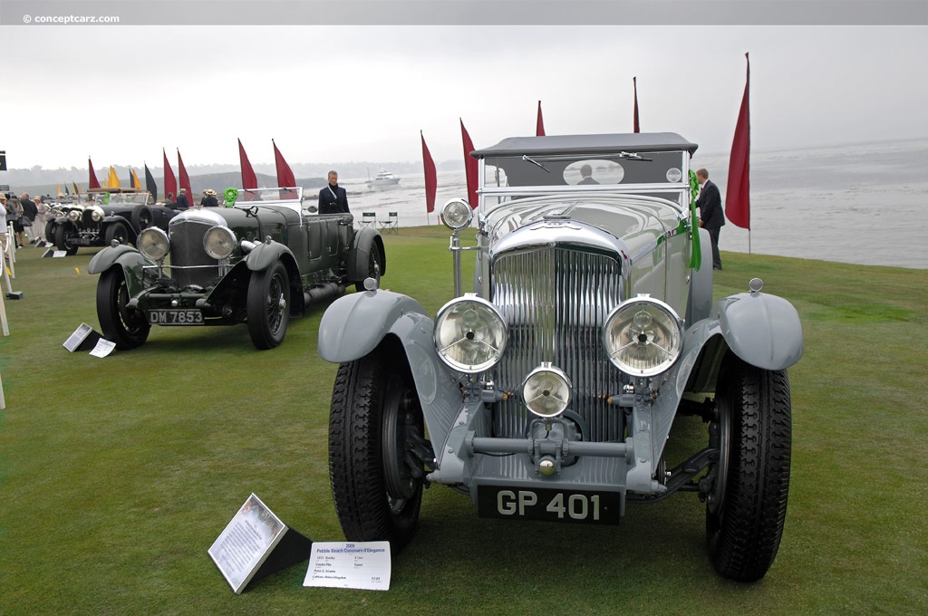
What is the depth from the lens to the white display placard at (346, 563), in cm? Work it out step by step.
Edge pixels: (308, 564), (391, 567)
True size across the line of sight ≈ 31.8 cm
Size in the image = √((391 − 308)² + (567 − 564)²) = 83 px
Focal length ≈ 720 px
Depth = focal length × true size / size in the image = 720 × 31.8 / 83 = 275.9 cm
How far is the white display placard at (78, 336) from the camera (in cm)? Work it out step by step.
Edge pixels: (90, 325), (68, 351)
True size across the line of sight ≈ 32.1 cm
Size in the image = √((90 − 68)² + (351 − 325)²) = 34 px
Depth = focal length × true size / size in the image = 720 × 32.1 / 34 = 679.8 cm
